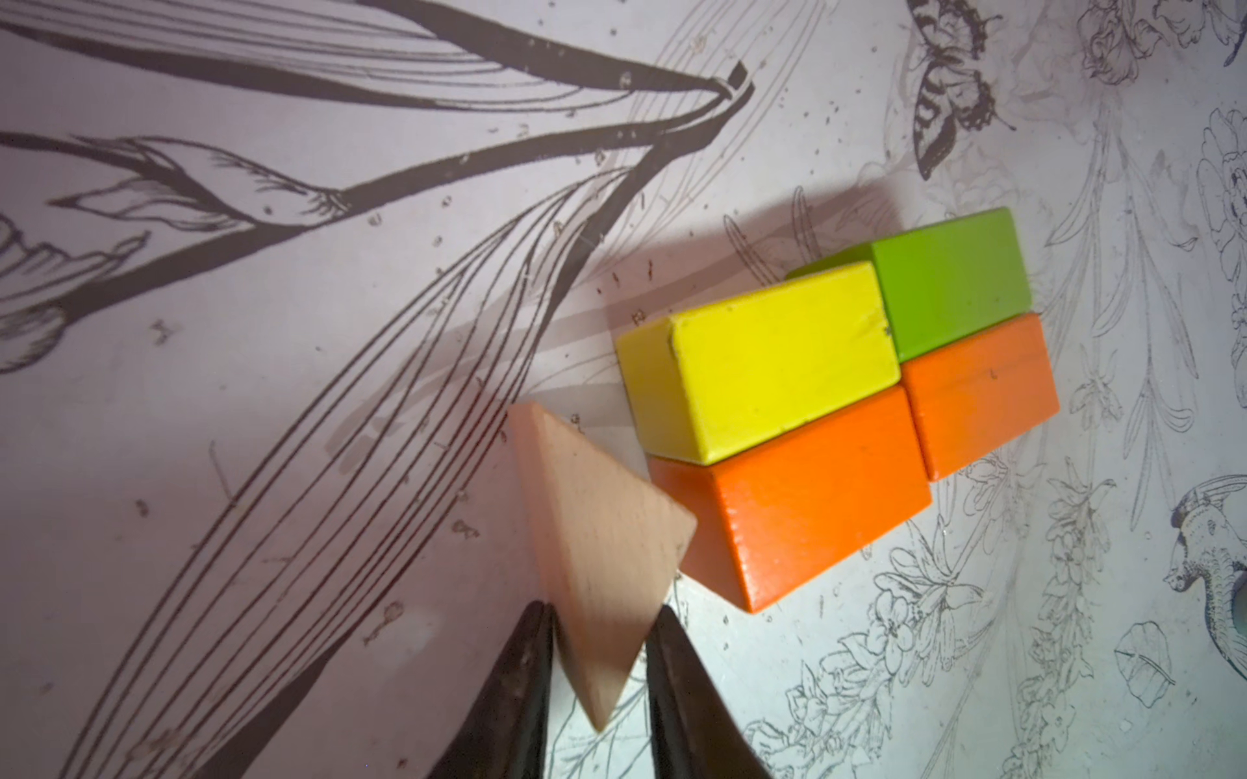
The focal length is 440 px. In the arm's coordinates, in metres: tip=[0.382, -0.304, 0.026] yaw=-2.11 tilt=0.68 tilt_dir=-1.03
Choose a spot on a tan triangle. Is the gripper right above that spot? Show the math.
Tan triangle: at (595, 539)
Spot straight below the gripper: (604, 629)
Error right in the picture ~ -0.008 m
Error up in the picture ~ 0.022 m
Picture right, in the arm's axes = (cos(yaw), sin(yaw)) = (cos(-2.11), sin(-2.11)) = (-0.513, -0.858)
Picture up, in the arm's axes = (-sin(yaw), cos(yaw)) = (0.858, -0.513)
Move = error right * picture right + error up * picture up = -0.008 * (-0.513, -0.858) + 0.022 * (0.858, -0.513) = (0.023, -0.004) m
Target = tip + move = (0.382, -0.304) + (0.023, -0.004) = (0.405, -0.308) m
Length of the move = sqrt(0.023**2 + (-0.004)**2) = 0.023 m
Lined up (within 0.02 m)? 0.023 >= 0.02, so no
